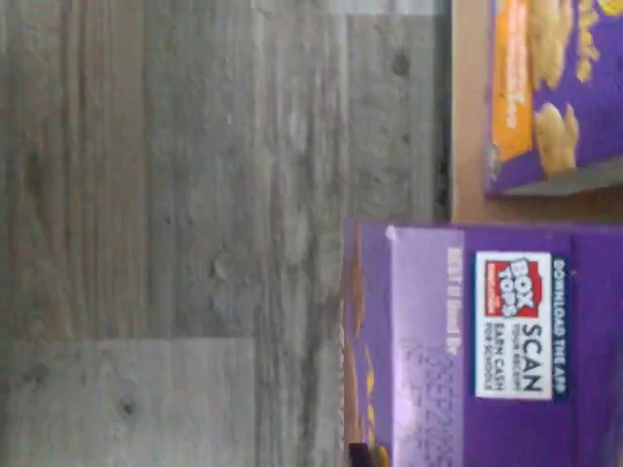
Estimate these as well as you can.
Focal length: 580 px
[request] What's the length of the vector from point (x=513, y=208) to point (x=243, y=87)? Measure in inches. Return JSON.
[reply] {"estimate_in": 8.7}
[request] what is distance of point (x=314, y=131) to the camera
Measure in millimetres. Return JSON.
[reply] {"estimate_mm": 456}
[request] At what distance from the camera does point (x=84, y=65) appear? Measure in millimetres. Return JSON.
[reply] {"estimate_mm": 450}
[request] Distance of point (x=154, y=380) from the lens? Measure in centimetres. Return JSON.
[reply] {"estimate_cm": 45.0}
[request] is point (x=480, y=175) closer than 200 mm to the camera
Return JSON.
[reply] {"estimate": false}
